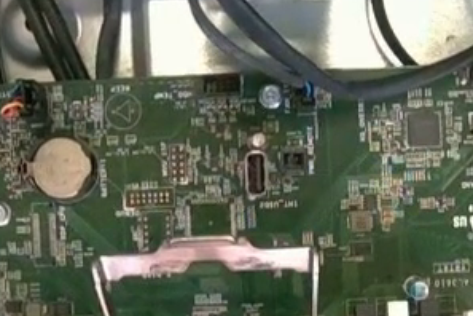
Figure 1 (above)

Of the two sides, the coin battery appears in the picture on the left.
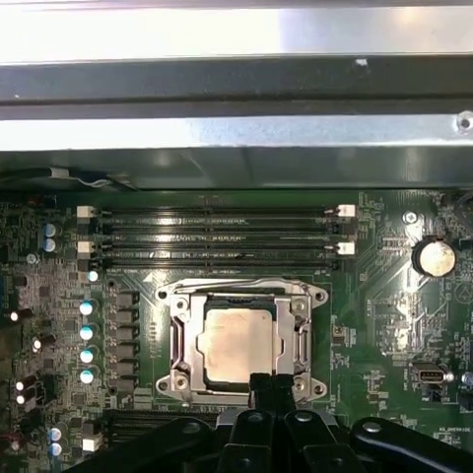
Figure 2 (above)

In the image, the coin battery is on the right.
